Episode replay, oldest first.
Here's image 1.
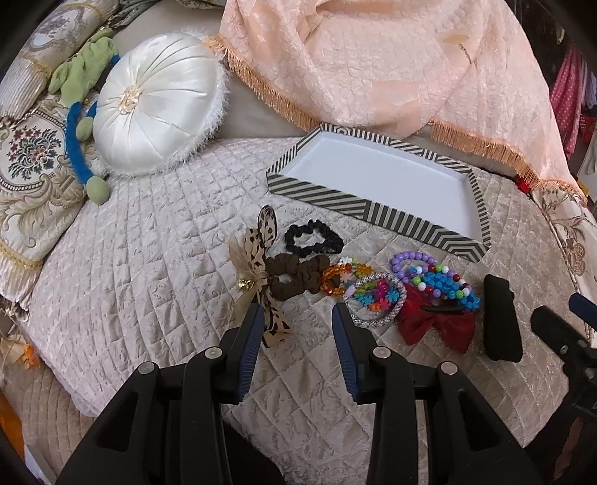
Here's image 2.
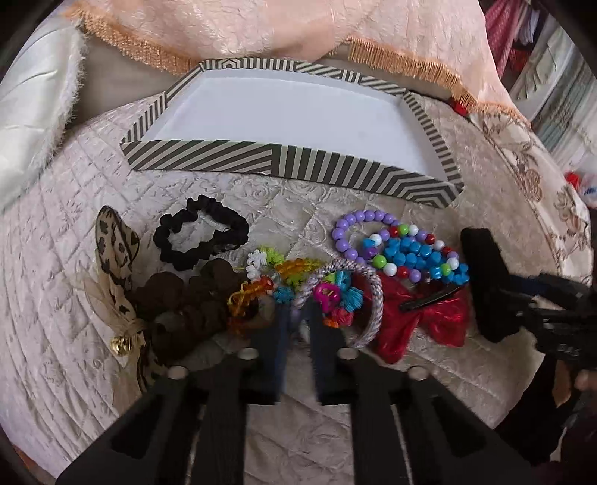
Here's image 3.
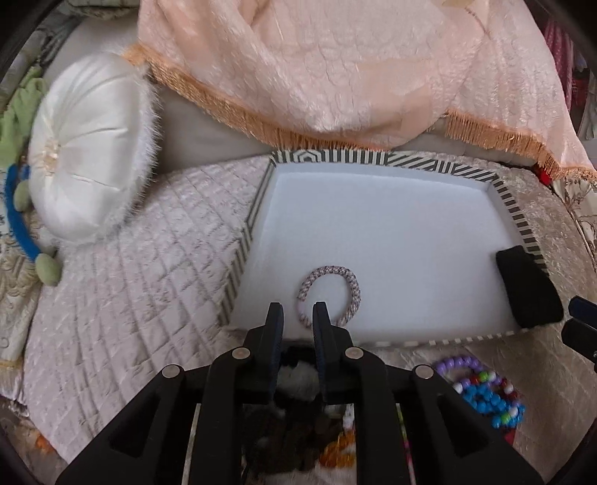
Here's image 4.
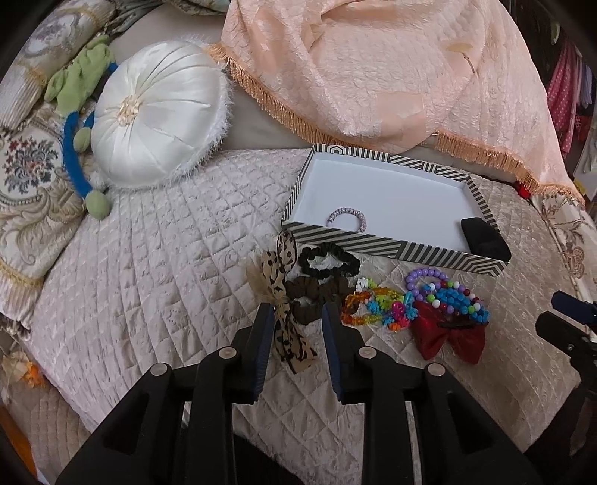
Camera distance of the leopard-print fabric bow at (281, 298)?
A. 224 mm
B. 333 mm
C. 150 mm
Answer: A
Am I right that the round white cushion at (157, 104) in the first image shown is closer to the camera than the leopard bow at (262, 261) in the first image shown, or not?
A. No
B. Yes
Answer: A
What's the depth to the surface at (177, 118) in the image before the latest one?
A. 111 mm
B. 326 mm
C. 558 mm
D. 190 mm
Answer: B
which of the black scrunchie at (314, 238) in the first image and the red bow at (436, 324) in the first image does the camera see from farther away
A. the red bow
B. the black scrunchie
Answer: B
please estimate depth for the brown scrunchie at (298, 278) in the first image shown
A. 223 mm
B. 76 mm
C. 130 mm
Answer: A
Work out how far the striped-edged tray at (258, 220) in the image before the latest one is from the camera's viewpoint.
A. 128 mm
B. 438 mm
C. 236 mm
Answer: C
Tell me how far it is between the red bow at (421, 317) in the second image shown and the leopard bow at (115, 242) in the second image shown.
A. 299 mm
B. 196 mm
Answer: B
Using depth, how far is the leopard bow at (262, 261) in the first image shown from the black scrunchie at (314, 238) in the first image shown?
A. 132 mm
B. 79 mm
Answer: B
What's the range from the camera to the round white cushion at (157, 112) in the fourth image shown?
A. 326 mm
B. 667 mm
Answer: A
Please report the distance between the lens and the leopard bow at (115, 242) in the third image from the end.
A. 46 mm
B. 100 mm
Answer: B
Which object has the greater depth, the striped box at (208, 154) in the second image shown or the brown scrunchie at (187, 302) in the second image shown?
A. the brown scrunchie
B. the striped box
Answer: B
